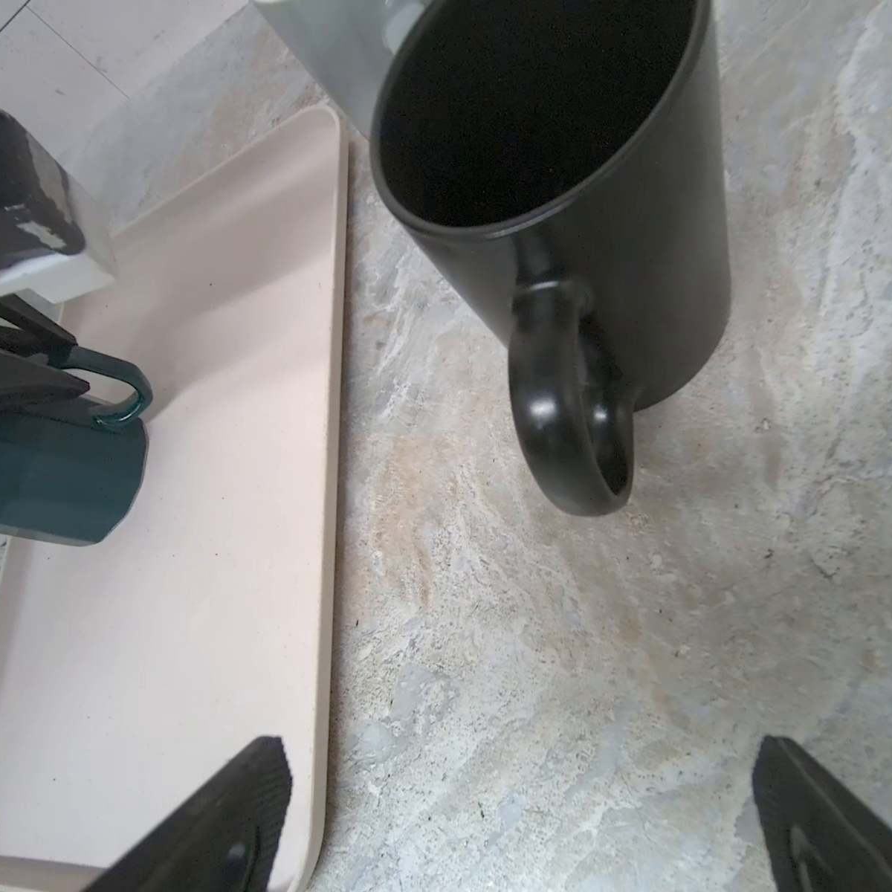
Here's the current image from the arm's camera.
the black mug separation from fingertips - 97 millimeters
